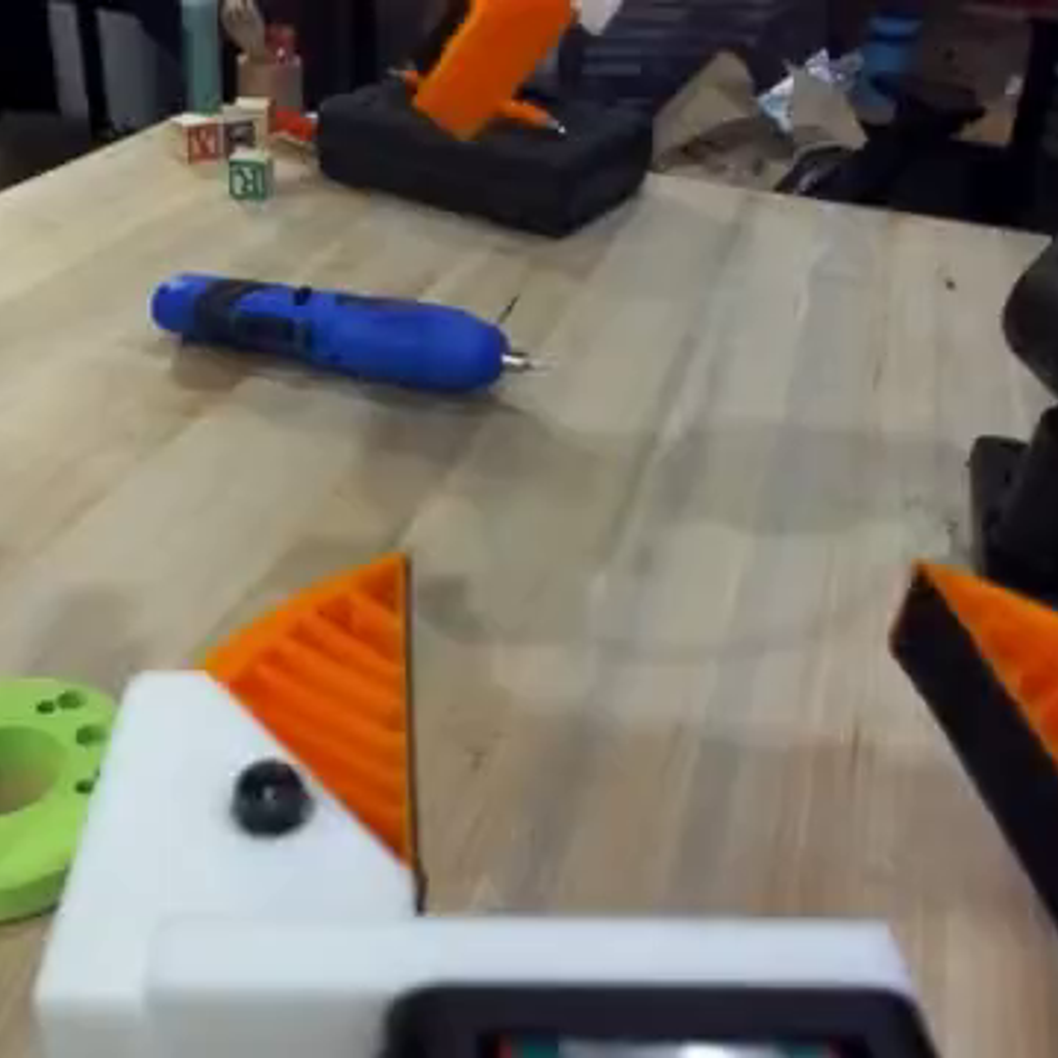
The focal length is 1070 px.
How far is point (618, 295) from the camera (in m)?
0.722
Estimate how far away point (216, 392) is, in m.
0.586
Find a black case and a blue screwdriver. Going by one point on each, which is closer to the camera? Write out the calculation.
Black case: at (524, 177), depth ~ 78.8 cm
Blue screwdriver: at (380, 339), depth ~ 57.4 cm
Depths: 57.4 < 78.8
Closer: blue screwdriver
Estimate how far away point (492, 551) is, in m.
0.477
